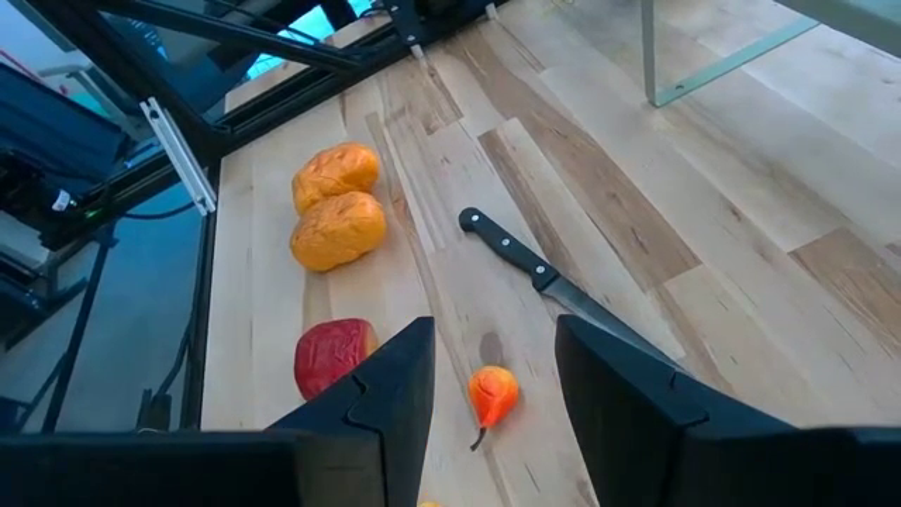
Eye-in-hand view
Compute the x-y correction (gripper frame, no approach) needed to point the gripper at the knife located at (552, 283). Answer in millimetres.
right 56 mm / down 78 mm

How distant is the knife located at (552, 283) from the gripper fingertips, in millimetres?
225 mm

